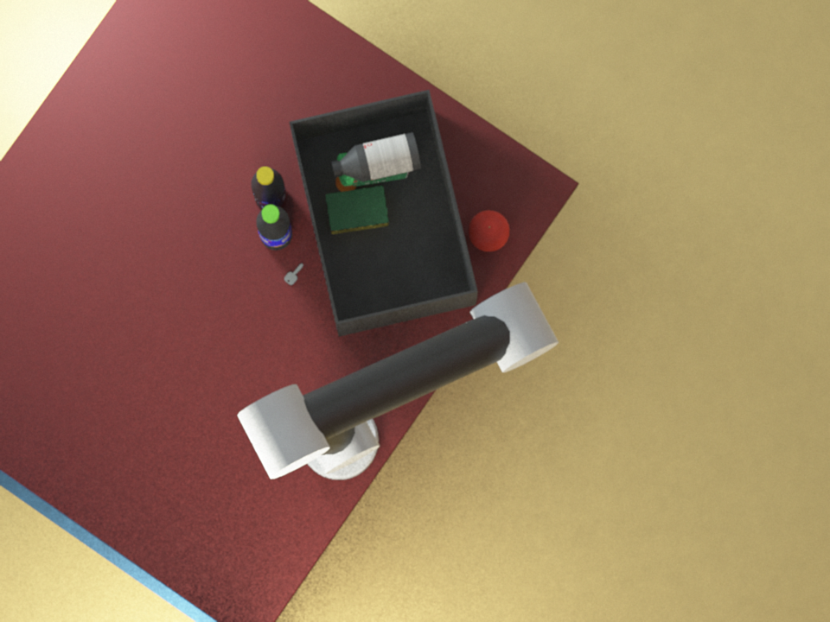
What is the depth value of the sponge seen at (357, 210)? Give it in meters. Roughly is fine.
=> 5.7 meters.
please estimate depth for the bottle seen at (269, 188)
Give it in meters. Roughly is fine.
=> 5.6 meters.
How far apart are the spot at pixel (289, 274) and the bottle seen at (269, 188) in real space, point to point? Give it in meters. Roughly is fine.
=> 0.2 meters.
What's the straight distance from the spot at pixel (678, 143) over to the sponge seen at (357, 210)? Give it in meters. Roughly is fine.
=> 1.0 meters.
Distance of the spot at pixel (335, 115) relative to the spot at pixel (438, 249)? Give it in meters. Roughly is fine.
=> 0.3 meters.
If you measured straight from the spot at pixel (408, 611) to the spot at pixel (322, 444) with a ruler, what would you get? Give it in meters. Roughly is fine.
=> 1.2 meters.
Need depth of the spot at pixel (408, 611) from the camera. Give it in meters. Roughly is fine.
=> 6.2 meters.
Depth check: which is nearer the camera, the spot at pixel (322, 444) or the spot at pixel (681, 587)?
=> The spot at pixel (322, 444).
